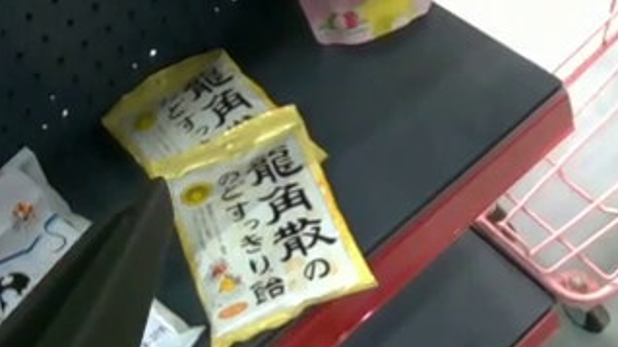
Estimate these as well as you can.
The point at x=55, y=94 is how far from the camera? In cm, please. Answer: 59.1cm
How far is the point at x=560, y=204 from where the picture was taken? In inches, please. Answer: 39.5in
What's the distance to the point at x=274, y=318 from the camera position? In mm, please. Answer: 461mm
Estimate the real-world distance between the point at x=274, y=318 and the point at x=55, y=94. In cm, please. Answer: 29.1cm
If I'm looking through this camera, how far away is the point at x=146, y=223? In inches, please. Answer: 4.5in
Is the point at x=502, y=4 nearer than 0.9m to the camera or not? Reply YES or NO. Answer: NO
